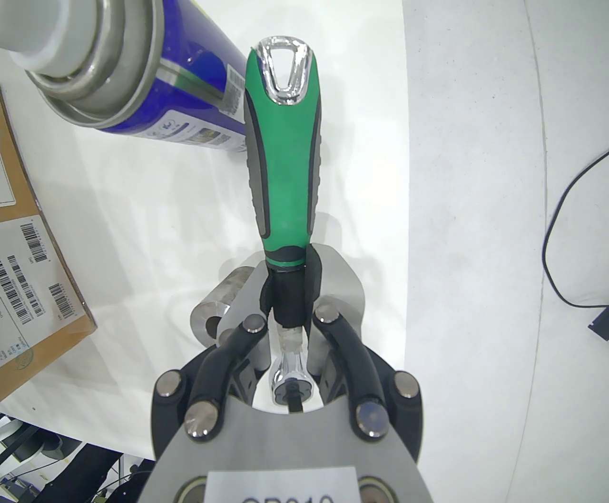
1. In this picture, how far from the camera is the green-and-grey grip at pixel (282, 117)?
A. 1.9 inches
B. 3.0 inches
B
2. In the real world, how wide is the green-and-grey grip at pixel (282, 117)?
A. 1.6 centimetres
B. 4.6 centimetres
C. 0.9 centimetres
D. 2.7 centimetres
D
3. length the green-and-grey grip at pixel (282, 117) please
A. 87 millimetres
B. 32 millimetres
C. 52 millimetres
A
